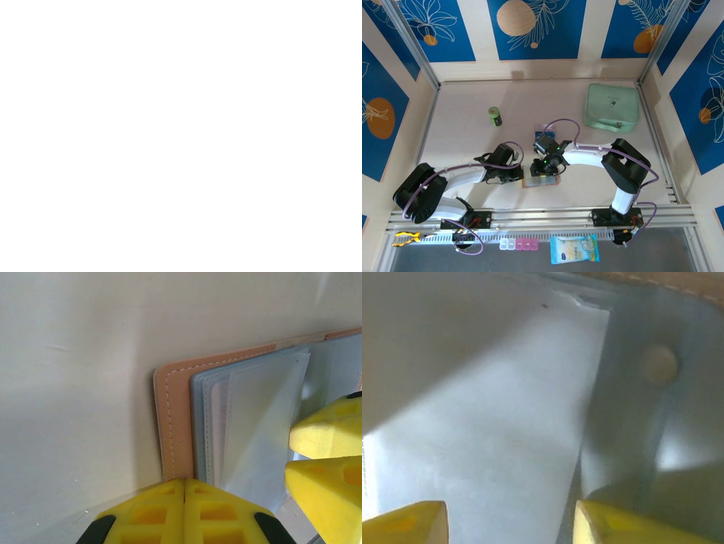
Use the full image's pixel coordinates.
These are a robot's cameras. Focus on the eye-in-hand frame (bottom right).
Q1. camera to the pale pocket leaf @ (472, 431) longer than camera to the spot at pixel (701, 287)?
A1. Yes

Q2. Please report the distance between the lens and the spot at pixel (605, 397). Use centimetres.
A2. Roughly 8.5 cm.

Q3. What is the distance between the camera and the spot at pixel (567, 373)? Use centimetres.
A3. The camera is 8.5 cm from the spot at pixel (567, 373).

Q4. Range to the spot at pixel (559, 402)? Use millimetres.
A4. Estimated at 89 mm.

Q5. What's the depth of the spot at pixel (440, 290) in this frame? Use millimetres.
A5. Approximately 89 mm.

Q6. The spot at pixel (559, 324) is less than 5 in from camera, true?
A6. Yes

